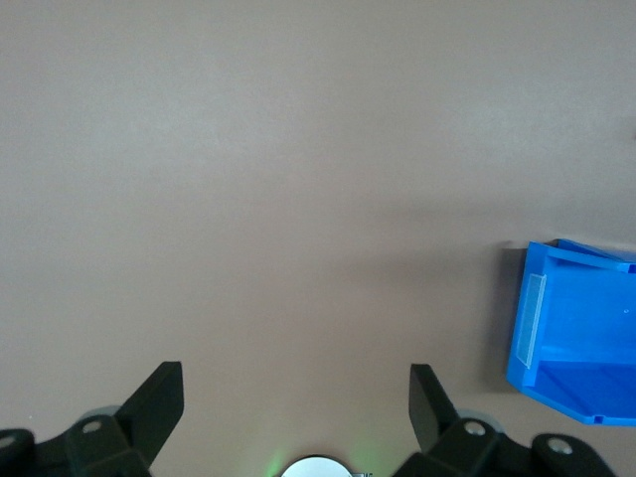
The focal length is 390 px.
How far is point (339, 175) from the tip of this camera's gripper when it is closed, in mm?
486

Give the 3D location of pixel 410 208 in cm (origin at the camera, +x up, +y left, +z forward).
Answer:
(5.6, -14.6, 62.8)

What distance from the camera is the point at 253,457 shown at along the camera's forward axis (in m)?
0.712

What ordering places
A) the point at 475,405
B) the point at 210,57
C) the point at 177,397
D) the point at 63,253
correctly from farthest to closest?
the point at 475,405, the point at 63,253, the point at 210,57, the point at 177,397

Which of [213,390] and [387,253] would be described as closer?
[387,253]

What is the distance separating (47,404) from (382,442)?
612 mm

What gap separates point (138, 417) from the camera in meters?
0.115

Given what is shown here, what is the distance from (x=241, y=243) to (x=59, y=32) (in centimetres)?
42.0

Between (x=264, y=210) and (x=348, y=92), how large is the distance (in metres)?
0.225

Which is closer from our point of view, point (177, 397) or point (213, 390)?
point (177, 397)

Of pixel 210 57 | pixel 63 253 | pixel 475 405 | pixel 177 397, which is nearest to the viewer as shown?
pixel 177 397

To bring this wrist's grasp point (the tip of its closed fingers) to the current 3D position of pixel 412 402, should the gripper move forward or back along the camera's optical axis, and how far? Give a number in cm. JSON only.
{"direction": "back", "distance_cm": 2.0}

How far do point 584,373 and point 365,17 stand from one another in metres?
0.687

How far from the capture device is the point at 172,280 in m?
0.648

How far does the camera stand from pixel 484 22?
57.7cm

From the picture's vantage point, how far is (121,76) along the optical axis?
0.589 m

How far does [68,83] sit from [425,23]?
21.92 inches

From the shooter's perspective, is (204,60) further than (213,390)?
No

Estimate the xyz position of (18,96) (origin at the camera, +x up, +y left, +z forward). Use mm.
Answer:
(227, 471, 595)

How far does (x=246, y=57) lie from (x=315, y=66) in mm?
105

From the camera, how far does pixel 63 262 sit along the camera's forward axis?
643mm

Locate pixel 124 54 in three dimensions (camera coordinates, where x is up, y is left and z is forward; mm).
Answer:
(288, 300, 583)

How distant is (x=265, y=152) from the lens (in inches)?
24.01

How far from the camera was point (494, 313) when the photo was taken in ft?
2.172

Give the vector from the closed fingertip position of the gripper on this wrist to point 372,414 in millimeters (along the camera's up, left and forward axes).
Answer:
(-250, -103, 532)

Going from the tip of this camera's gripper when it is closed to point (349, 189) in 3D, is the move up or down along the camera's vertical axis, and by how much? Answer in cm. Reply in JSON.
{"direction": "up", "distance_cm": 14.8}

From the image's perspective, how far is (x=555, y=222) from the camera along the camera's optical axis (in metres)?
0.632
